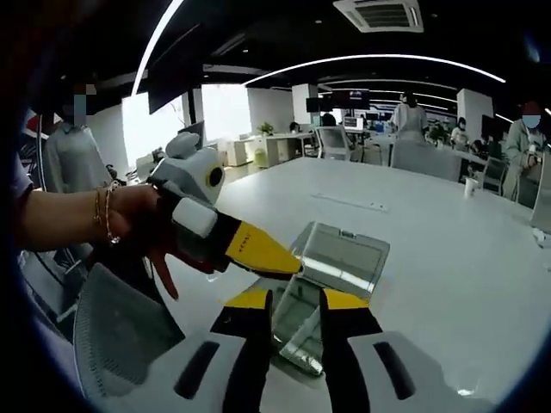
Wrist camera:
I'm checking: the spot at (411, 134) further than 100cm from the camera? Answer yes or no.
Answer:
yes
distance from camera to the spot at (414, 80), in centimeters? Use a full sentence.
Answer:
Relative to the camera, the spot at (414, 80) sits at a depth of 300.9cm.
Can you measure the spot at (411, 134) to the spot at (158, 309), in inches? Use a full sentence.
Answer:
As the crow flies, the spot at (411, 134) to the spot at (158, 309) is 99.7in.
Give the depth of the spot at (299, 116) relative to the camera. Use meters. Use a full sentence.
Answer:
Looking through the camera, the spot at (299, 116) is about 5.328m away.
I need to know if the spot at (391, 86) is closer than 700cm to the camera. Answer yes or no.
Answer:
yes
